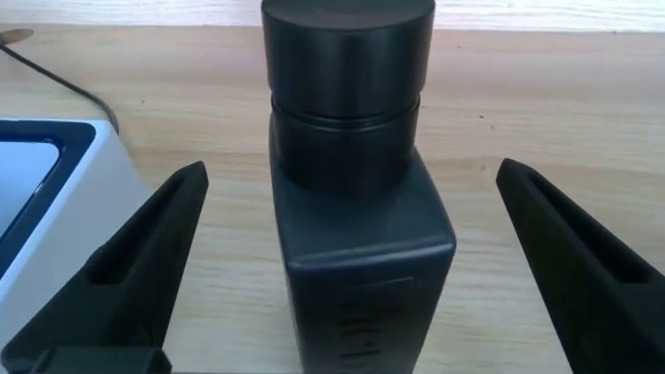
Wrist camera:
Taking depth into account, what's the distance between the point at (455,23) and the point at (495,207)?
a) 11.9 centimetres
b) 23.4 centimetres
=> b)
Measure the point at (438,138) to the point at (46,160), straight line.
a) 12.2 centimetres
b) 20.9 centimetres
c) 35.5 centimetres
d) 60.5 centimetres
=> b)
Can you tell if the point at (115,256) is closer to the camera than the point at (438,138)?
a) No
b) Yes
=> b)
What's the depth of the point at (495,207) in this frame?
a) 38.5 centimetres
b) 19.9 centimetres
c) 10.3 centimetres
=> b)
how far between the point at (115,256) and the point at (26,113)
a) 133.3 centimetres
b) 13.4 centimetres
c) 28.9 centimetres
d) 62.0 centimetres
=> c)
